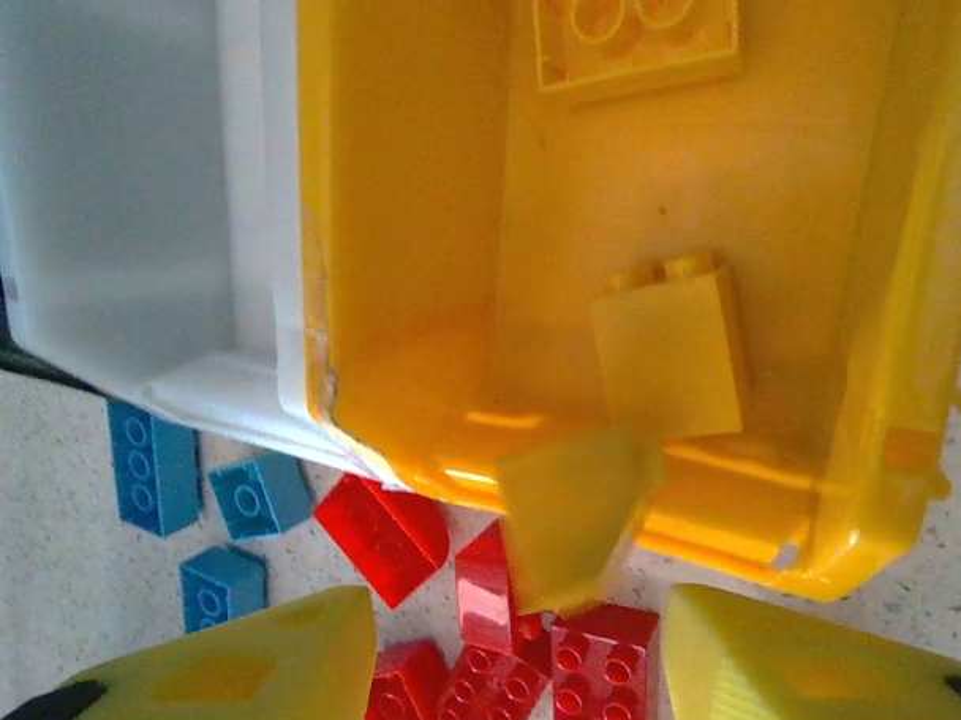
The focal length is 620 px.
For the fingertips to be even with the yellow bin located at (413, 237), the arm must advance 8.6 cm.
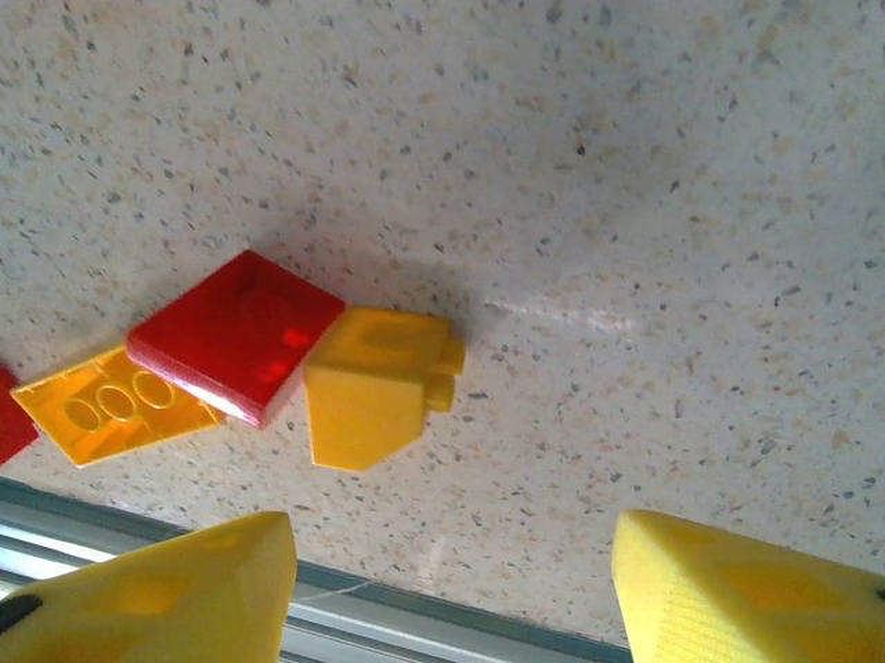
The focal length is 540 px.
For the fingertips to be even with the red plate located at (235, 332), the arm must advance 4.3 cm.
